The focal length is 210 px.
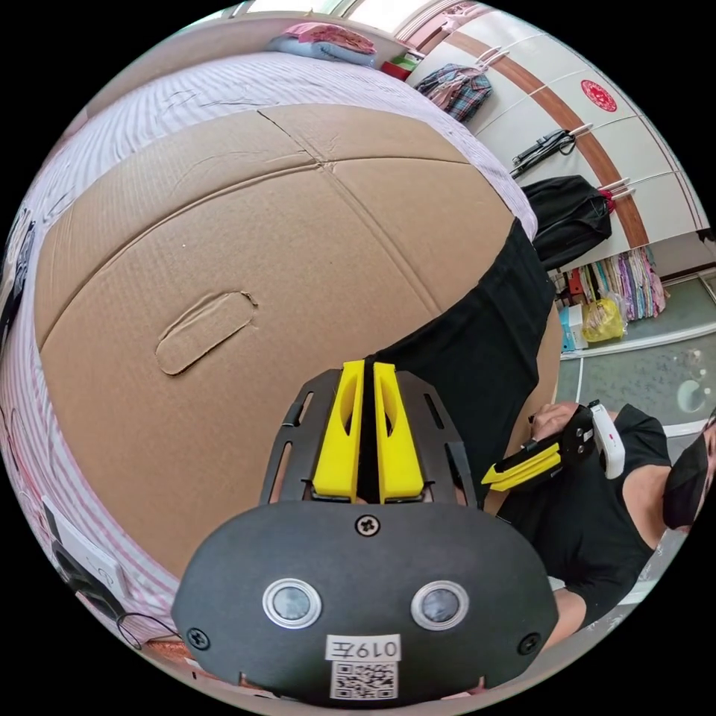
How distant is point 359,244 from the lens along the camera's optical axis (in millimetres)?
351

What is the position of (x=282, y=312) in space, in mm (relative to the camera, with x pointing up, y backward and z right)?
(76, -286, -113)

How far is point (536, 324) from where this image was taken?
0.605 m

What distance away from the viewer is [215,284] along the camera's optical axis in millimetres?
249

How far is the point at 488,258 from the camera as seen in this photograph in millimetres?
539

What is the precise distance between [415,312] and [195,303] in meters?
0.366

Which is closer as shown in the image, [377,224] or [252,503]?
[252,503]

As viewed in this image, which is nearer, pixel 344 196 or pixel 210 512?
pixel 210 512

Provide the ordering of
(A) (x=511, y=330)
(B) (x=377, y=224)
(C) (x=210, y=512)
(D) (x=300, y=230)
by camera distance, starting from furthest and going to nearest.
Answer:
(A) (x=511, y=330) > (B) (x=377, y=224) > (D) (x=300, y=230) > (C) (x=210, y=512)

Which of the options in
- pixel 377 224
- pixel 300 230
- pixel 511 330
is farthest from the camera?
pixel 511 330

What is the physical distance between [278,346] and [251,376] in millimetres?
55

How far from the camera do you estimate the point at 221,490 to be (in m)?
0.221

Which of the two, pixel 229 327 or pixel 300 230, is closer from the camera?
pixel 229 327

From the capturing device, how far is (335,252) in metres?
0.329

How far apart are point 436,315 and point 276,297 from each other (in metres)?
0.300

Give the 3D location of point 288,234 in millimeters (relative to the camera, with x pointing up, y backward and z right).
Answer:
(218, -299, -120)

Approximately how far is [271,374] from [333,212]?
31.9 centimetres

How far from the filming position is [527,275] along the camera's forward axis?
632 mm

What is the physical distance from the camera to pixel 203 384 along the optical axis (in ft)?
0.762

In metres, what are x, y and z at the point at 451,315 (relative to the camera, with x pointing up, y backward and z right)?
(0.101, -0.401, 0.188)

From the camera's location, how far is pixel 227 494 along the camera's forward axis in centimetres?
22.3

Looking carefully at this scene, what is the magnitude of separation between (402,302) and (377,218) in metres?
0.197

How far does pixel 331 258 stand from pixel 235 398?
0.265 metres
